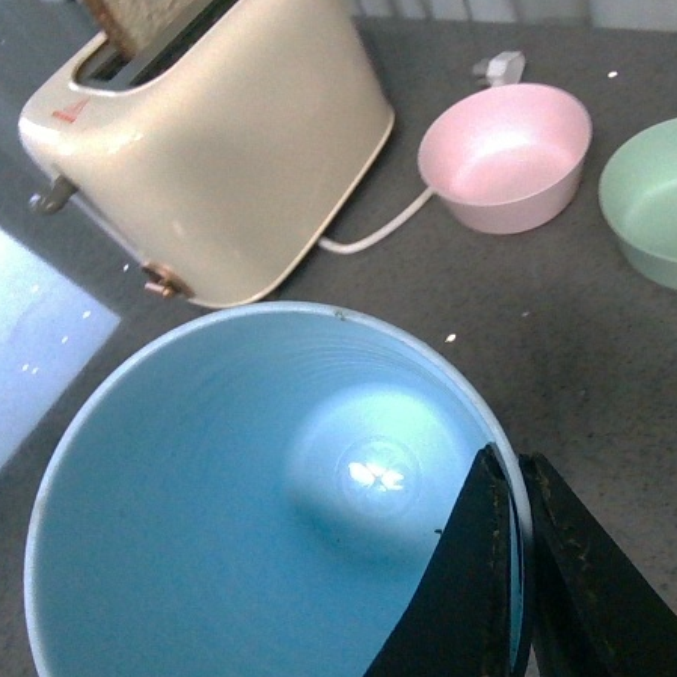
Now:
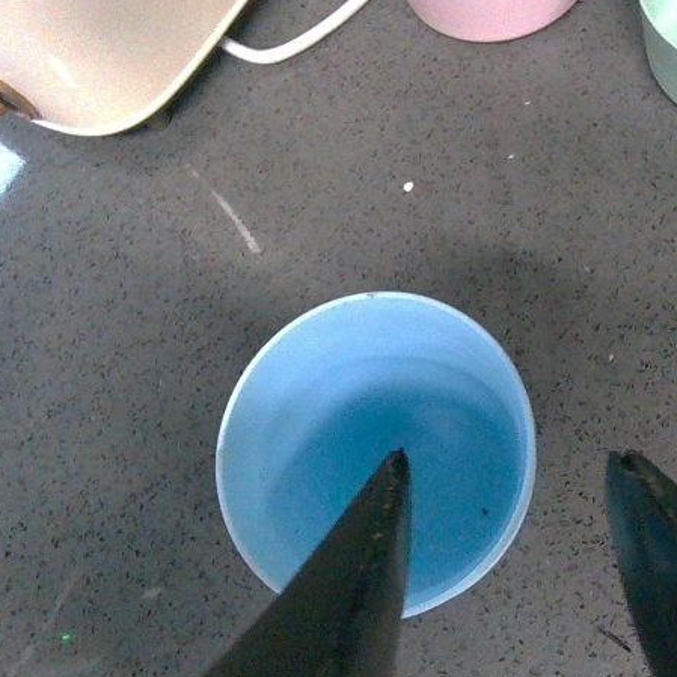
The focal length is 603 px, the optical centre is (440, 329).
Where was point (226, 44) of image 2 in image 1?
[321, 241]
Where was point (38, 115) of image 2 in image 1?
[193, 295]
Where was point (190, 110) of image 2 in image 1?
[294, 287]
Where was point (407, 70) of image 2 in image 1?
[449, 255]
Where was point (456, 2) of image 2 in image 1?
[481, 212]
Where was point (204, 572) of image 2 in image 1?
hidden
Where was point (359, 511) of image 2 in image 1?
on the gripper
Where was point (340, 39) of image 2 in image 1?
[400, 235]
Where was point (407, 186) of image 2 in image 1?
[451, 337]
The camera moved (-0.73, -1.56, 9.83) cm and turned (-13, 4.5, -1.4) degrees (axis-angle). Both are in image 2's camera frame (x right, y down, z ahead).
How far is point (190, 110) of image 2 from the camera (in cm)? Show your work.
In image 1: (294, 287)
Lens distortion: small
Corrected for the turn = (294, 287) rotated by (13, -4.5, 1.4) degrees = (238, 138)
Parallax in x = 238 − 190 = 48 px
Pixels from centre = 238 − 440 = -202 px
Depth = (focal length × move right − pixels from centre × move ahead) / parallax = (603 × (-0.73) − (-202) × 9.83) / 48 = (-440.19 − (-1985.66)) / 48 = 1545.47 / 48 = 32.2 cm
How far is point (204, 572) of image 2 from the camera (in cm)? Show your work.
In image 1: hidden, so can't triangulate
Depth ≈ 23.8 cm
